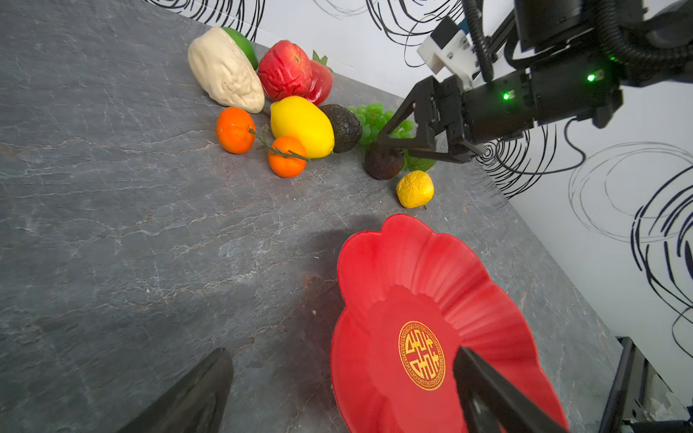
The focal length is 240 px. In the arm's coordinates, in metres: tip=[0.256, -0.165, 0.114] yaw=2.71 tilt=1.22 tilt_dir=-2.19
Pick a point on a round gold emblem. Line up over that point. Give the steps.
Round gold emblem: at (422, 357)
Going straight down, the gripper lands at: (268, 397)
Offset right in the image: about 0.149 m
Offset up in the image: about 0.038 m
Image right, in the arm's axes = (cos(yaw), sin(yaw)) = (cos(2.71), sin(2.71)) = (-0.908, 0.418)
Image up, in the arm's axes = (-sin(yaw), cos(yaw)) = (-0.418, -0.908)
Move = offset right * image right + offset up * image up = 0.149 * (-0.908, 0.418) + 0.038 * (-0.418, -0.908) = (-0.151, 0.028) m
Goal = tip + move = (0.256, -0.165) + (-0.151, 0.028) = (0.105, -0.137) m
Distance to move = sqrt((-0.151)^2 + 0.028^2) = 0.154 m
Lined up already (within 0.02 m)? 0.154 >= 0.02, so no
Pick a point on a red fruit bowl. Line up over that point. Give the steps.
Red fruit bowl: at (427, 304)
Going straight down, the gripper lands at: (268, 397)
Offset right in the image: about 0.171 m
Offset up in the image: about 0.093 m
Image right, in the arm's axes = (cos(yaw), sin(yaw)) = (cos(2.71), sin(2.71)) = (-0.908, 0.418)
Image up, in the arm's axes = (-sin(yaw), cos(yaw)) = (-0.418, -0.908)
Move = offset right * image right + offset up * image up = 0.171 * (-0.908, 0.418) + 0.093 * (-0.418, -0.908) = (-0.194, -0.013) m
Goal = tip + move = (0.256, -0.165) + (-0.194, -0.013) = (0.062, -0.178) m
Distance to move = sqrt((-0.194)^2 + (-0.013)^2) = 0.194 m
Lined up already (within 0.02 m)? 0.194 >= 0.02, so no
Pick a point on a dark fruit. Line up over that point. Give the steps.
Dark fruit: at (383, 158)
Going straight down, the gripper lands at: (268, 397)
Offset right in the image: about 0.107 m
Offset up in the image: about 0.273 m
Image right, in the arm's axes = (cos(yaw), sin(yaw)) = (cos(2.71), sin(2.71)) = (-0.908, 0.418)
Image up, in the arm's axes = (-sin(yaw), cos(yaw)) = (-0.418, -0.908)
Move = offset right * image right + offset up * image up = 0.107 * (-0.908, 0.418) + 0.273 * (-0.418, -0.908) = (-0.211, -0.203) m
Goal = tip + move = (0.256, -0.165) + (-0.211, -0.203) = (0.045, -0.368) m
Distance to move = sqrt((-0.211)^2 + (-0.203)^2) = 0.293 m
Lined up already (within 0.02 m)? 0.293 >= 0.02, so no
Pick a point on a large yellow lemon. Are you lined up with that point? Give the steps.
Large yellow lemon: at (299, 121)
Going straight down, the gripper lands at: (268, 397)
Offset right in the image: about -0.024 m, after correcting for the viewing angle (in raw pixels, the point is right of the landing spot)
Offset up in the image: about 0.246 m
Image right, in the arm's axes = (cos(yaw), sin(yaw)) = (cos(2.71), sin(2.71)) = (-0.908, 0.418)
Image up, in the arm's axes = (-sin(yaw), cos(yaw)) = (-0.418, -0.908)
Move = offset right * image right + offset up * image up = -0.024 * (-0.908, 0.418) + 0.246 * (-0.418, -0.908) = (-0.081, -0.233) m
Goal = tip + move = (0.256, -0.165) + (-0.081, -0.233) = (0.175, -0.398) m
Distance to move = sqrt((-0.081)^2 + (-0.233)^2) = 0.247 m
Lined up (within 0.02 m)? 0.247 >= 0.02, so no
